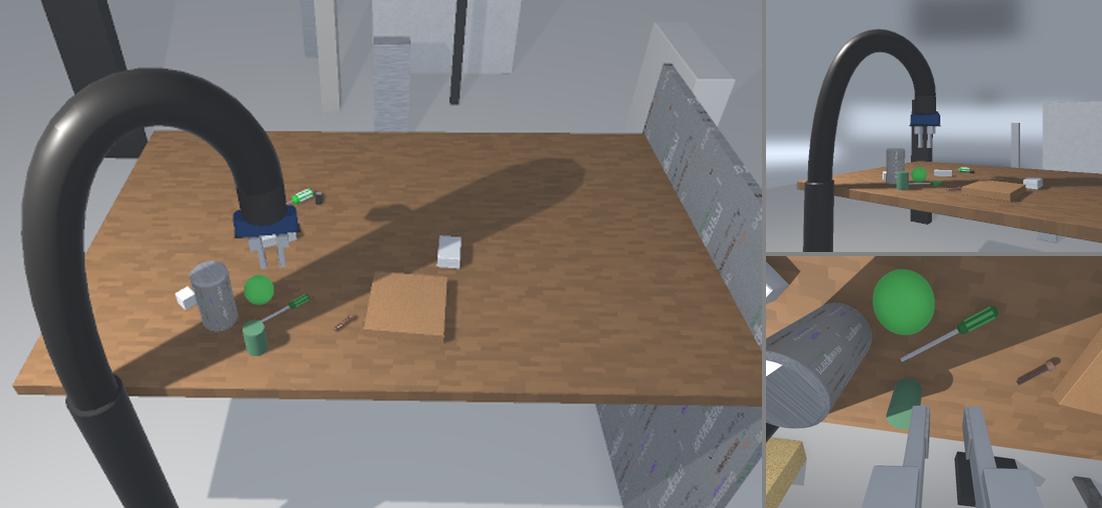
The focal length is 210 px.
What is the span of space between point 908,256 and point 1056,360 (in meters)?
0.20

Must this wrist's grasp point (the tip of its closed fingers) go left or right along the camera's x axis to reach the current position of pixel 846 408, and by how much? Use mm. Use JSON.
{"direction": "left", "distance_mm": 136}

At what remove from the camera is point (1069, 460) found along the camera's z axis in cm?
171.4

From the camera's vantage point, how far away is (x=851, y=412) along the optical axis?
314 mm

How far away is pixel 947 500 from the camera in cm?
209.9

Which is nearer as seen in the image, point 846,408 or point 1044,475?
point 846,408

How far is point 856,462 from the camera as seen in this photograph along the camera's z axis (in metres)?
1.79

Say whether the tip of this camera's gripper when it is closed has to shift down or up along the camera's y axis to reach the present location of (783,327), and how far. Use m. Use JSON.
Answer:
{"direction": "up", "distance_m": 0.084}

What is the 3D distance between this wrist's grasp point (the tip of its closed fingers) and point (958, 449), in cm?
161.9

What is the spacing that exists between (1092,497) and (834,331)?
223.0 centimetres

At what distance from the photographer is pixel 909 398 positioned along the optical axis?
0.24 meters

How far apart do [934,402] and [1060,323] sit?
0.18 m

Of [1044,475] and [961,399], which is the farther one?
[1044,475]

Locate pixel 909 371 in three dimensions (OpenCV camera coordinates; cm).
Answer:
(-3.2, -1.4, 27.2)

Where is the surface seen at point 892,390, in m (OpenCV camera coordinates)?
(-0.056, 0.011, 0.289)

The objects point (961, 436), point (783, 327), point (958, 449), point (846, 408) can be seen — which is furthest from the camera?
point (958, 449)

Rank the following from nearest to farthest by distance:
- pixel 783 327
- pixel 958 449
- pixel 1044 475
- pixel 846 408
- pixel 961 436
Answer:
pixel 783 327
pixel 846 408
pixel 961 436
pixel 958 449
pixel 1044 475

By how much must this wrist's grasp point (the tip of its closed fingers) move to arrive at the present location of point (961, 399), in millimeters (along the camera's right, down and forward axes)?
(29, 2, 157)

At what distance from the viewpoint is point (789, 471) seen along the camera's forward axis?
1527 mm

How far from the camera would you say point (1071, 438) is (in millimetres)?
334

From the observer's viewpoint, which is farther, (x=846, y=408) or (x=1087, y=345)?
(x=846, y=408)

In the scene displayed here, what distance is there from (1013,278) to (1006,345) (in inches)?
2.81

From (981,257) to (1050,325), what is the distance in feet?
0.35

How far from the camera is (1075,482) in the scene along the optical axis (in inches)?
71.30

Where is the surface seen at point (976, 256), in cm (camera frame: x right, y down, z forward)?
(4.0, -11.8, 19.9)

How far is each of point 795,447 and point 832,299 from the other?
1750 mm

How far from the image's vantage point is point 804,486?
6.600ft
